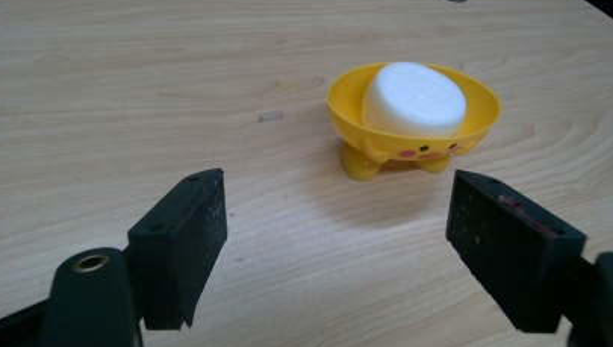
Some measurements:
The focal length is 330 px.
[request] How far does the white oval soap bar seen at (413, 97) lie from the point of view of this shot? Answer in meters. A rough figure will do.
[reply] about 0.21 m
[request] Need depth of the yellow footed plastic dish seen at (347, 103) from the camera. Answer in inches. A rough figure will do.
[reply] about 9 in
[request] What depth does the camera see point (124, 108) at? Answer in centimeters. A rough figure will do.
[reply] about 25 cm
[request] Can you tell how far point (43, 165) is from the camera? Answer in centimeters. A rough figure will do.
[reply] about 21 cm
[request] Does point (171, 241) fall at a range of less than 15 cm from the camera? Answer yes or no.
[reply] yes
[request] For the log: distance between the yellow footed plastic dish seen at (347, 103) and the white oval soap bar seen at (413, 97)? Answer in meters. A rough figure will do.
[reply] about 0.05 m
